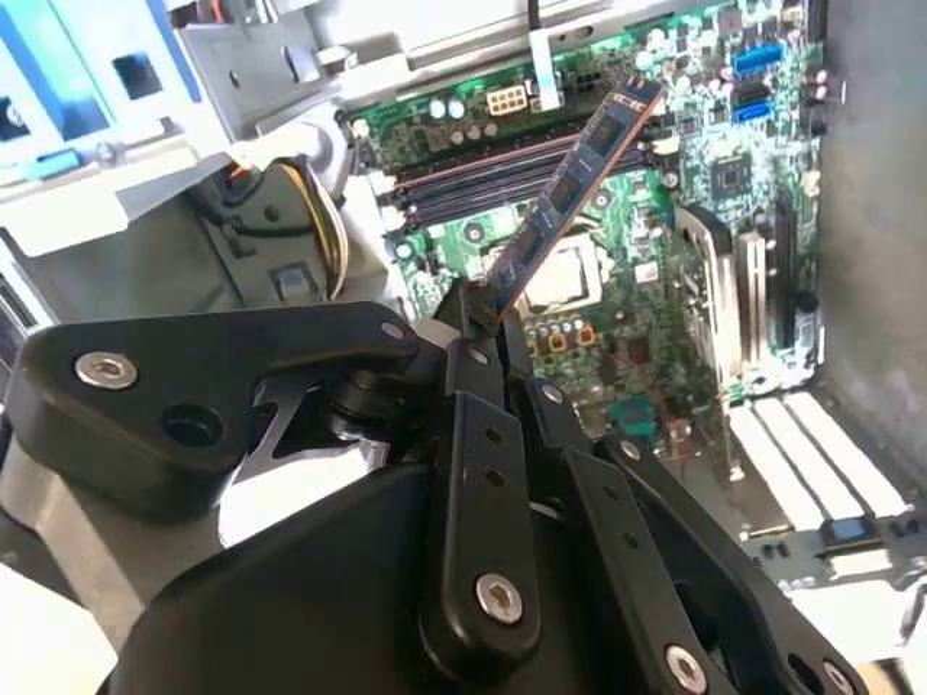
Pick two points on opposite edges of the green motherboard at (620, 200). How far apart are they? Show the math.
Physical size: about 25.2 cm
Opposite edges: (577, 49), (690, 444)
Size in the image = sqrt((690 - 577)^2 + (444 - 49)^2) = 411 px
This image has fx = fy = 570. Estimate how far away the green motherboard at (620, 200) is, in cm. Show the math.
Depth = focal length * physical size / size in the image = 570 * 25.2 / 411 = 34.9 cm
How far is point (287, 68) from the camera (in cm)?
24.4
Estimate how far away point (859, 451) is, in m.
0.334
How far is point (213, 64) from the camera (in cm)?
17.5
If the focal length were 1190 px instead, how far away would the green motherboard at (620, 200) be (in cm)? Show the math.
Depth = focal length * physical size / size in the image = 1190 * 25.2 / 411 = 73.0 cm
